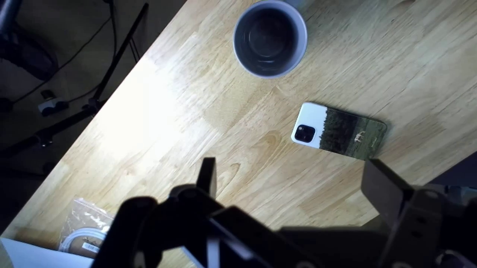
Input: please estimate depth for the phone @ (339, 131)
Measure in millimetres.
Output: 466 millimetres.
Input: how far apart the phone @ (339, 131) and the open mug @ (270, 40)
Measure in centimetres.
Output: 19.0 centimetres.
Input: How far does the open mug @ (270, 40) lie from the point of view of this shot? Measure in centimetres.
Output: 42.2 centimetres.
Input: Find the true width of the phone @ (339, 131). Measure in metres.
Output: 0.077 metres.
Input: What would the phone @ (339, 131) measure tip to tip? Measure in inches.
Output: 6.1 inches.
